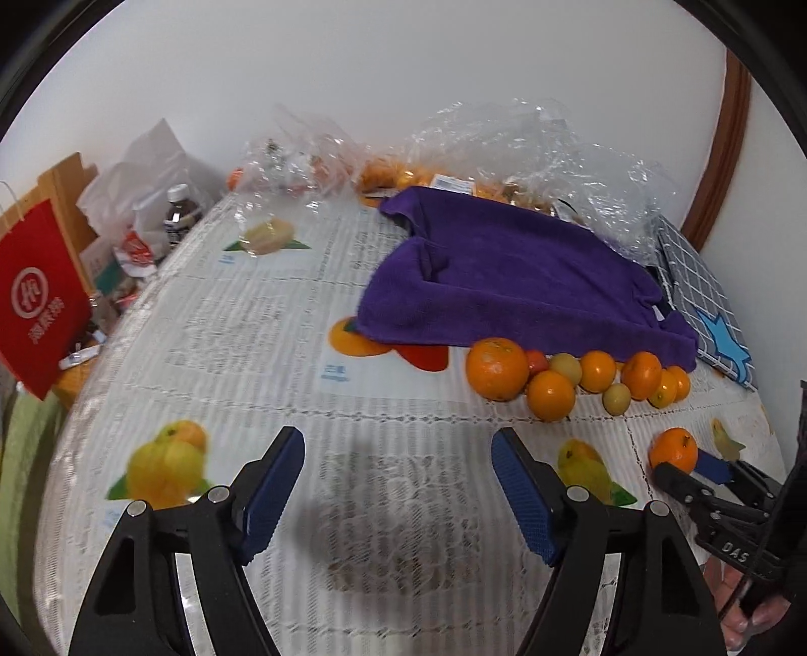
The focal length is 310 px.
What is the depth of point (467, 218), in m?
0.345
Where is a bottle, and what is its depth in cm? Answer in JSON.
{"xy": [183, 215], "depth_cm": 31.8}
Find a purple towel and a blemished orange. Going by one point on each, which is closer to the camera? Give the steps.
Purple towel: at (477, 269), depth ≈ 28.3 cm
Blemished orange: at (497, 367), depth ≈ 17.7 cm
Comparison: 17.7 < 28.3
Answer: blemished orange
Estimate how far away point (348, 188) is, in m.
0.344
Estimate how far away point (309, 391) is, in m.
0.177
